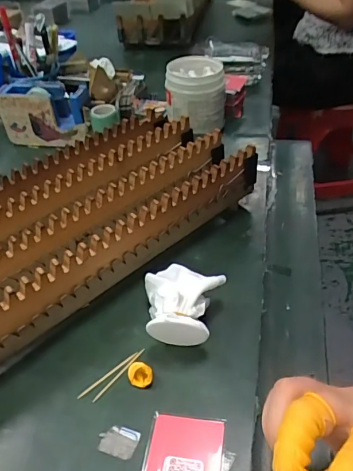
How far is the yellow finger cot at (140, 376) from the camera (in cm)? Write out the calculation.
Edges: (141, 361), (141, 388)
Actual span ≈ 2.3 cm
Span in pixels = 388 - 361 = 27 px
Focal length ≈ 420 px
Distance from the camera = focal length · actual span / span in pixels = 420 · 2.3 / 27 = 35.8 cm
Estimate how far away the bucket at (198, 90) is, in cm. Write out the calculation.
Edges: (195, 56), (196, 134)
Actual span ≈ 13.0 cm
Span in pixels = √((196 - 195)² + (134 - 56)²) = 78 px
Distance from the camera = focal length · actual span / span in pixels = 420 · 13.0 / 78 = 70.0 cm
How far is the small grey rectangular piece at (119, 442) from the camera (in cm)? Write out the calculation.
Edges: (99, 434), (136, 447)
Actual span ≈ 3.0 cm
Span in pixels = √((136 - 99)² + (447 - 434)²) = 39 px
Distance from the camera = focal length · actual span / span in pixels = 420 · 3.0 / 39 = 32.3 cm
